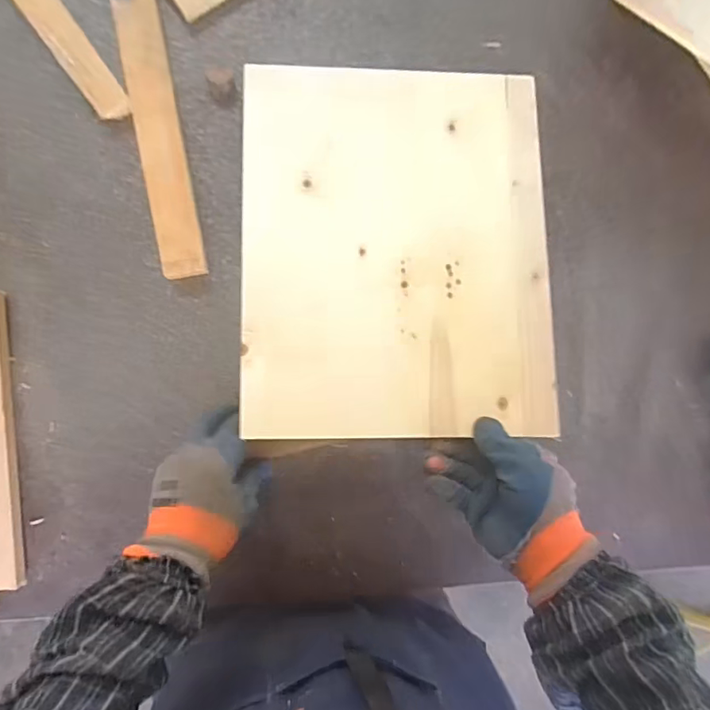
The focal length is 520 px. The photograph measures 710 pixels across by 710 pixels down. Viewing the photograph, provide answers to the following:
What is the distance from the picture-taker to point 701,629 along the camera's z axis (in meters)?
1.337

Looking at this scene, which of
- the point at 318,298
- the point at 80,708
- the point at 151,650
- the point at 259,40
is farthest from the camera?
the point at 259,40

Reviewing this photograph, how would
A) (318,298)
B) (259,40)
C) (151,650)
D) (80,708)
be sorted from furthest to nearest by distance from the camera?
(259,40), (318,298), (151,650), (80,708)

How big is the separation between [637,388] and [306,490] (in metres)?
0.364

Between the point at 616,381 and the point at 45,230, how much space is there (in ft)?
1.941

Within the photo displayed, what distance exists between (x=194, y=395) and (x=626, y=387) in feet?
1.468

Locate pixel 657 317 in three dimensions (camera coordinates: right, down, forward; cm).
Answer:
(31.3, -3.7, 54.7)

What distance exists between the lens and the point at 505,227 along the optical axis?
0.519 meters

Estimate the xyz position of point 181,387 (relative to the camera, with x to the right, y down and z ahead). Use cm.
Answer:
(-17.4, 3.3, 52.5)

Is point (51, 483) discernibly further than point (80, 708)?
Yes

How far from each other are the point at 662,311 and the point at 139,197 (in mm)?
539

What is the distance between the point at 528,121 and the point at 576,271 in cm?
15.6

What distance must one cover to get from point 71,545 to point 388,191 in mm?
473

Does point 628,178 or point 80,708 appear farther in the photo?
point 628,178

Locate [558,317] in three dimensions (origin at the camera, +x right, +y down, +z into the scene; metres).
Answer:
(0.211, -0.038, 0.550)

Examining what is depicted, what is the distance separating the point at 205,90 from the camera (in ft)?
1.760

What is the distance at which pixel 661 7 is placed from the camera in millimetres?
507

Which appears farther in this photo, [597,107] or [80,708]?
[597,107]

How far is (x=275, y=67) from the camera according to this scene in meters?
0.527

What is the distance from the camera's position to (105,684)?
33.8 centimetres

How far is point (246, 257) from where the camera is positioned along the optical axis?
48.9 centimetres

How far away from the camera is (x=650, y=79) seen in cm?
56.3

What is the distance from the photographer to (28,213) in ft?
1.684
